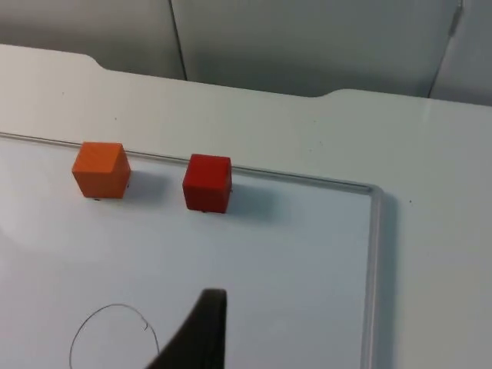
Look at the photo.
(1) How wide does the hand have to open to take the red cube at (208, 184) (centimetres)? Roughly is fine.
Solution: The red cube at (208, 184): about 6 cm.
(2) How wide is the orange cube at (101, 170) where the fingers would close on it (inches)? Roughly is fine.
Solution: I'd estimate 3 in.
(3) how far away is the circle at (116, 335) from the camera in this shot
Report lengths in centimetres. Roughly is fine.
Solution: 49 cm from the camera.
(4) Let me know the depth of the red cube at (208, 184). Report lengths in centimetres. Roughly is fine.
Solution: About 54 cm from the camera.
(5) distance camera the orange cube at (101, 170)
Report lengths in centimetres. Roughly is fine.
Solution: About 55 cm from the camera.
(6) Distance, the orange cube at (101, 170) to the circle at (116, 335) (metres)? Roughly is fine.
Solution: Approximately 0.19 m.
